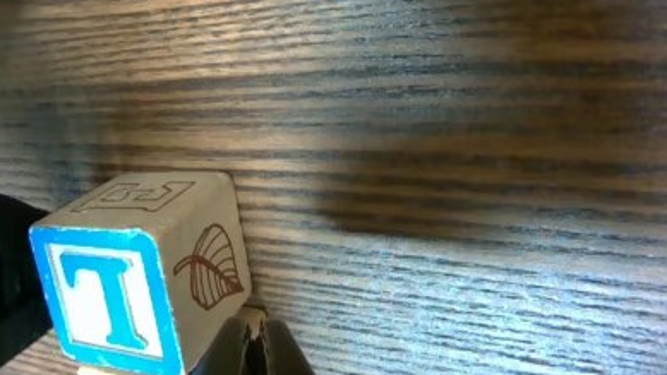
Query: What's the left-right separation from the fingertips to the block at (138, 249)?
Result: Left 2.0 centimeters
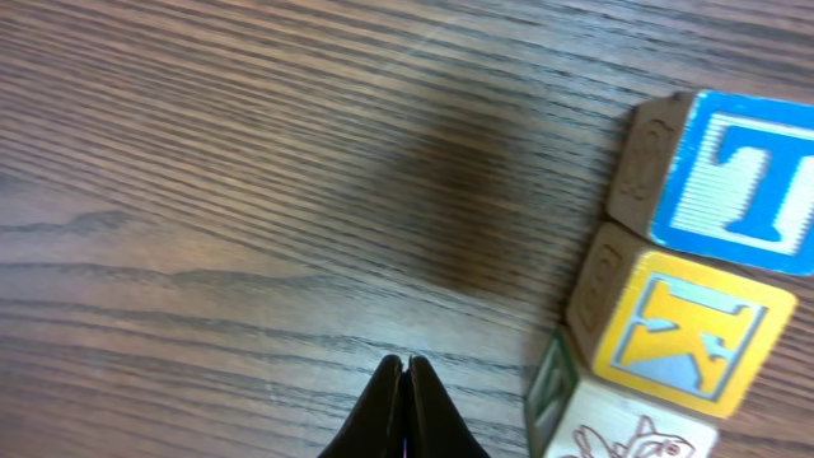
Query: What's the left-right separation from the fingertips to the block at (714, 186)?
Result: Right 5.8 centimeters
